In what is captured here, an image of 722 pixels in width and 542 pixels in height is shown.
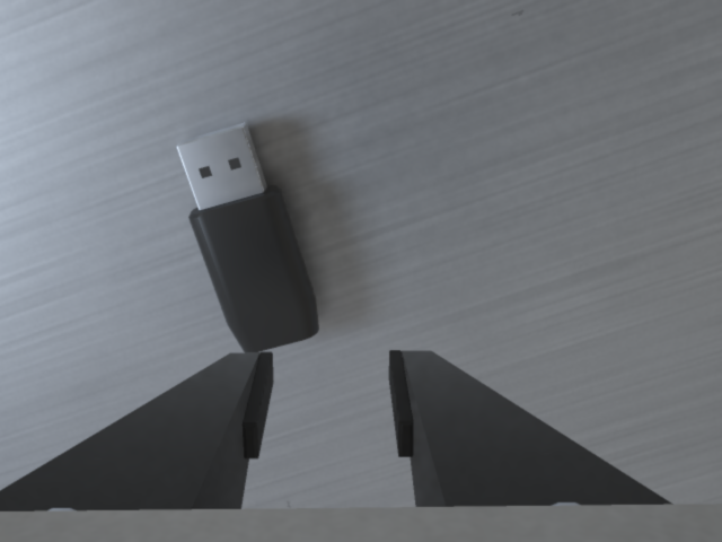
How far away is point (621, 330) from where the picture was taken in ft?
0.51

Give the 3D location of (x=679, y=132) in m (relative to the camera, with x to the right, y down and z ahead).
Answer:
(0.055, -0.024, 0.142)

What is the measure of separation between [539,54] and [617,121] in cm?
1.8

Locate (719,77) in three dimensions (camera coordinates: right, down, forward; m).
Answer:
(0.061, -0.033, 0.139)

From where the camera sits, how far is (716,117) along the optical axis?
0.14 metres

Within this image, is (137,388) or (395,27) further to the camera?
(137,388)

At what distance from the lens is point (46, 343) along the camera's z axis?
154mm

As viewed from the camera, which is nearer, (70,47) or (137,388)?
(70,47)

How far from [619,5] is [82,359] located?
11.6 centimetres

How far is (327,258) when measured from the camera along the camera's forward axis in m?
0.15

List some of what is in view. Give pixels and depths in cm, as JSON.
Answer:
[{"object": "plug", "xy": [248, 242], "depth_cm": 13.9}]

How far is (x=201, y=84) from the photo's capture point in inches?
5.45

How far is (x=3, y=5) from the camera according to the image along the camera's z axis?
5.28 inches

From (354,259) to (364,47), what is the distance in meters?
0.04

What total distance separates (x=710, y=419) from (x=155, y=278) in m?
0.11

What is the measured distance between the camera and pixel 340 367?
0.16m

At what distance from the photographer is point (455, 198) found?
14.5 cm
